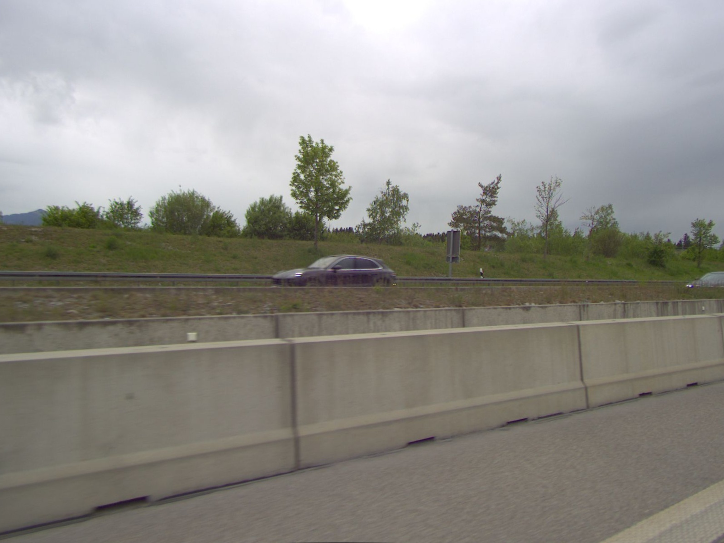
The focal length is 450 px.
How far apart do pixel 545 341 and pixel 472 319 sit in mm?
3156

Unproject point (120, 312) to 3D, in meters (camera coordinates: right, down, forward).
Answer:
(-3.09, 0.51, 5.58)

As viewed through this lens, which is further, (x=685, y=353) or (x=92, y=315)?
(x=685, y=353)

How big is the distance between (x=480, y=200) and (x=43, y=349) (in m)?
46.9

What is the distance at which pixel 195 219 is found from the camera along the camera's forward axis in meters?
31.0

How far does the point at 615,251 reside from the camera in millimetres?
61272

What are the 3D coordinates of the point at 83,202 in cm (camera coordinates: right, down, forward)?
(-1724, -411, 2696)

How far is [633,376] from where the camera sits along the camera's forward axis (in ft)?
18.3

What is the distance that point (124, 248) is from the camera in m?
23.0

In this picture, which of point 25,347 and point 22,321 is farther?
point 22,321

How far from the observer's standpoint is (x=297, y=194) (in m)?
29.0

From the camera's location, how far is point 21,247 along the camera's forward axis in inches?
792

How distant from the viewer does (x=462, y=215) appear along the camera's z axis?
47.2m

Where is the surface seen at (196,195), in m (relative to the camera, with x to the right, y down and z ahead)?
(-12.17, -5.34, 32.21)

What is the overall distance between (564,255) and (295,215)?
30.5 meters

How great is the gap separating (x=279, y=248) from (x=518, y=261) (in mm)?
21808

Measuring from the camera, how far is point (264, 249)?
2816 cm

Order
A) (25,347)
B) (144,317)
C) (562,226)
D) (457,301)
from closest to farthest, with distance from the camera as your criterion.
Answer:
(25,347) < (144,317) < (457,301) < (562,226)

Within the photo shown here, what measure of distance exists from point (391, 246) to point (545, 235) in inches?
1242

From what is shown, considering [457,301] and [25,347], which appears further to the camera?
[457,301]

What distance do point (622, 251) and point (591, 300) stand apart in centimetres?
6497

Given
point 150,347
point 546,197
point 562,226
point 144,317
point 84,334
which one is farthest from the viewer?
point 562,226

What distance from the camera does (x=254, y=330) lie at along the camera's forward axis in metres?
5.79
